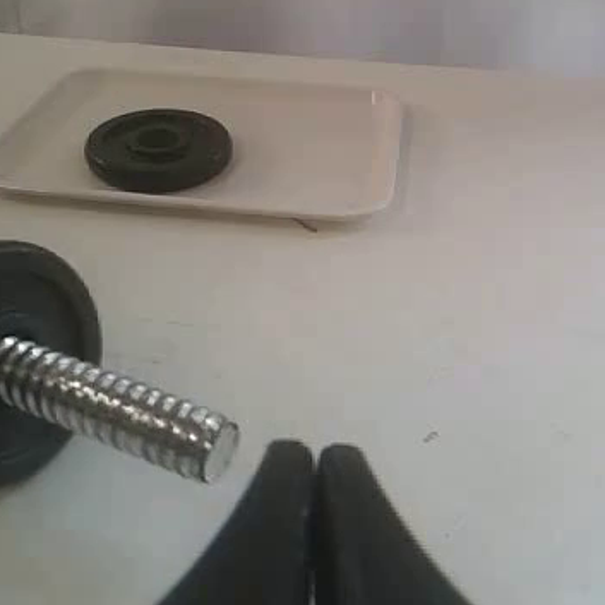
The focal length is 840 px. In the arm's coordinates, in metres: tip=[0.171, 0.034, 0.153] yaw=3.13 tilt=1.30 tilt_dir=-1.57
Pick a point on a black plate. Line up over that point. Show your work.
Black plate: at (158, 151)
Where the gripper would land: below the picture
Offset right in the picture ~ -0.098 m
Offset up in the picture ~ 0.392 m
Picture right, in the arm's axes = (cos(yaw), sin(yaw)) = (cos(3.13), sin(3.13)) = (-1.000, 0.012)
Picture up, in the arm's axes = (-sin(yaw), cos(yaw)) = (-0.012, -1.000)
Move = offset right * picture right + offset up * picture up = -0.098 * (-1.000, 0.012) + 0.392 * (-0.012, -1.000) = (0.093, -0.393) m
New position = tip + move = (0.171, 0.034) + (0.093, -0.393) = (0.264, -0.359) m
Length of the move = sqrt(0.093**2 + (-0.393)**2) = 0.404 m
Lined up already (within 0.02 m)? 0.404 >= 0.02, so no
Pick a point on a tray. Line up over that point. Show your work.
Tray: at (360, 156)
Where the gripper would land: below the picture
Offset right in the picture ~ 0.030 m
Offset up in the picture ~ 0.412 m
Picture right, in the arm's axes = (cos(yaw), sin(yaw)) = (cos(3.13), sin(3.13)) = (-1.000, 0.012)
Picture up, in the arm's axes = (-sin(yaw), cos(yaw)) = (-0.012, -1.000)
Move = offset right * picture right + offset up * picture up = 0.030 * (-1.000, 0.012) + 0.412 * (-0.012, -1.000) = (-0.035, -0.412) m
New position = tip + move = (0.171, 0.034) + (-0.035, -0.412) = (0.136, -0.378) m
Length of the move = sqrt((-0.035)**2 + (-0.412)**2) = 0.413 m
Lined up already (within 0.02 m)? 0.413 >= 0.02, so no
